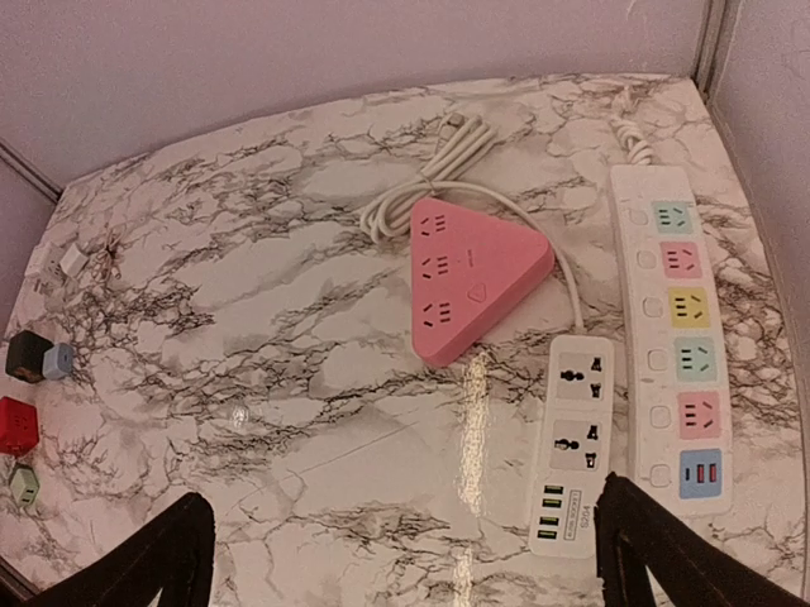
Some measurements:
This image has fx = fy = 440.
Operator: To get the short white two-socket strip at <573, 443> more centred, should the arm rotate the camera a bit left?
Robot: no
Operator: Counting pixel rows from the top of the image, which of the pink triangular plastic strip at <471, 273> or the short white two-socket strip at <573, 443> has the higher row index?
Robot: the short white two-socket strip
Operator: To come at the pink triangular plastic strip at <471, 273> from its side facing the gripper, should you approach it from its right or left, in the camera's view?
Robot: left
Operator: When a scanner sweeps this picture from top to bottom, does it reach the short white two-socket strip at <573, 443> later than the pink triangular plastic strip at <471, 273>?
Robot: yes
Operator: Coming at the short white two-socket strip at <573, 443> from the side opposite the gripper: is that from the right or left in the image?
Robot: right
